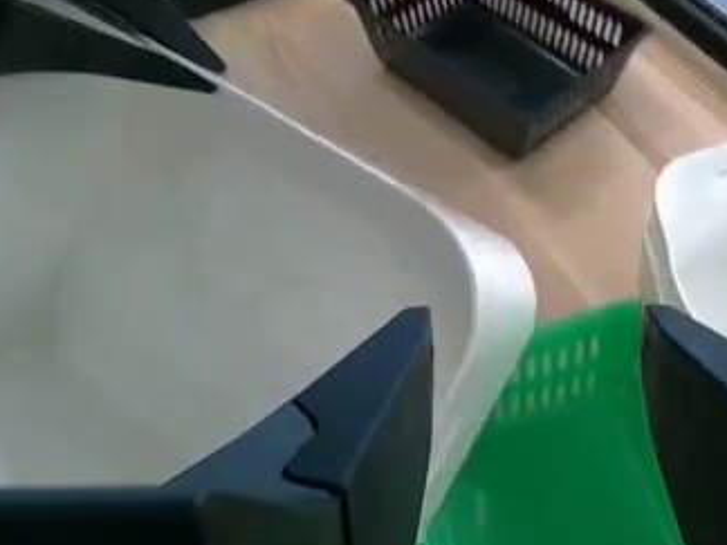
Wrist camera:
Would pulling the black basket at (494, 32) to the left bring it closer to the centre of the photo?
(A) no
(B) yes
(B)
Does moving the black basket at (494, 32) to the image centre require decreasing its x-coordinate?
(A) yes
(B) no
(A)
